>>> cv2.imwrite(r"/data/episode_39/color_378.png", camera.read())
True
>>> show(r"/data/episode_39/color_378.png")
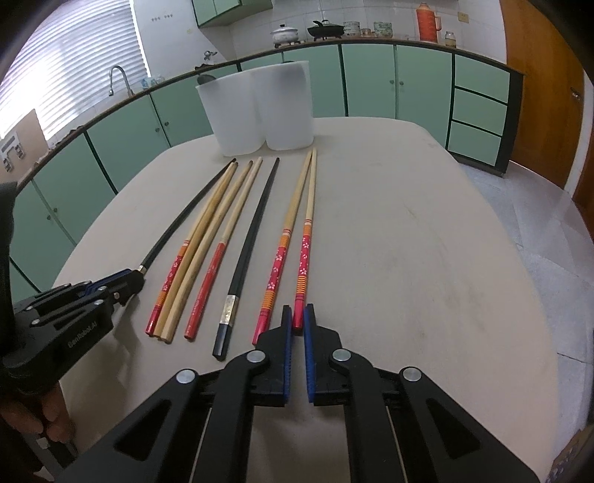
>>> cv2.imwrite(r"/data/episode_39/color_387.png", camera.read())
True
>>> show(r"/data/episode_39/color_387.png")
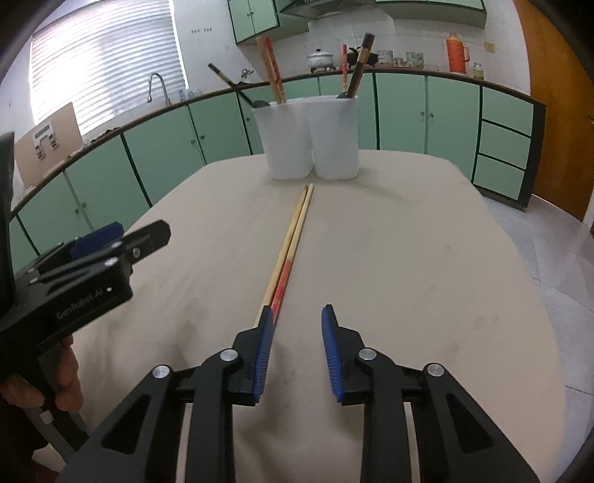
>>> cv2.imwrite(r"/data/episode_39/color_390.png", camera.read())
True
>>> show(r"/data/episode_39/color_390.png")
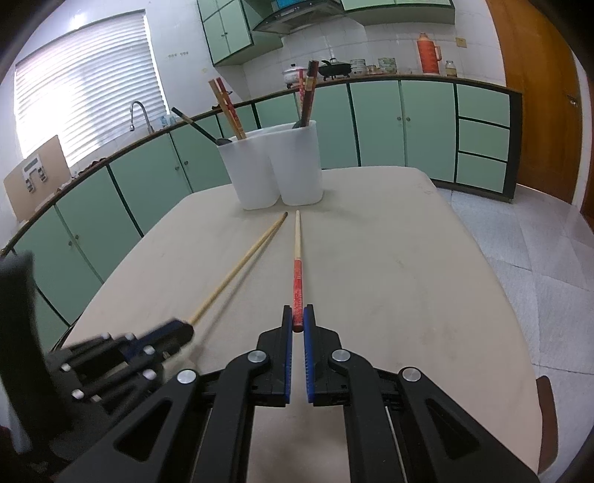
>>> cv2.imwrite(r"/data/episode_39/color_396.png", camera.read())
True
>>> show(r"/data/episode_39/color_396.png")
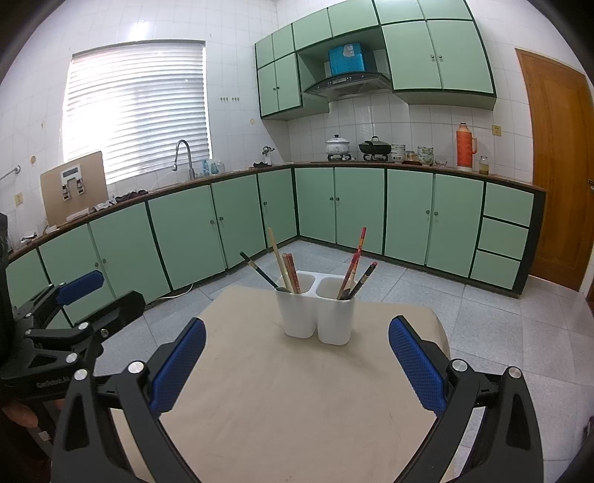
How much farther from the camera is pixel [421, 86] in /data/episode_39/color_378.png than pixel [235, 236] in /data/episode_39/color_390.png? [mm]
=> 634 mm
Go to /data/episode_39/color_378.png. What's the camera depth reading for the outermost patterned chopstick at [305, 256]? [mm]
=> approx. 154 mm
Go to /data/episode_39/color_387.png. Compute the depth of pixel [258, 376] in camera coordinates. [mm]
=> approx. 69 mm
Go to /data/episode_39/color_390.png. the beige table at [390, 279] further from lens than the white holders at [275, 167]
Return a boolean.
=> false
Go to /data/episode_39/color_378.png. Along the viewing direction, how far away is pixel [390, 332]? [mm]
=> approx. 111 mm
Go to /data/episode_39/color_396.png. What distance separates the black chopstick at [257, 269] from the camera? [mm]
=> approx. 382 mm
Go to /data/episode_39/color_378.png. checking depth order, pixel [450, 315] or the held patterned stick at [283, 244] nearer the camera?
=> pixel [450, 315]
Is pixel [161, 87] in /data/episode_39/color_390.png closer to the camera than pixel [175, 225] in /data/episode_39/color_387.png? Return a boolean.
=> false
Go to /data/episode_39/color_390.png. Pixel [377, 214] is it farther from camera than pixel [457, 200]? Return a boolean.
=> false
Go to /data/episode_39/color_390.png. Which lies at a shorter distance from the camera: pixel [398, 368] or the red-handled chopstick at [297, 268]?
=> pixel [398, 368]
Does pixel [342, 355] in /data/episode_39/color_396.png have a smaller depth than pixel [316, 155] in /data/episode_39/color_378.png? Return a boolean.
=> false
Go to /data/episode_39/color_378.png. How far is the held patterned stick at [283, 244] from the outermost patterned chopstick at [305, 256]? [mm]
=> approx. 21 mm
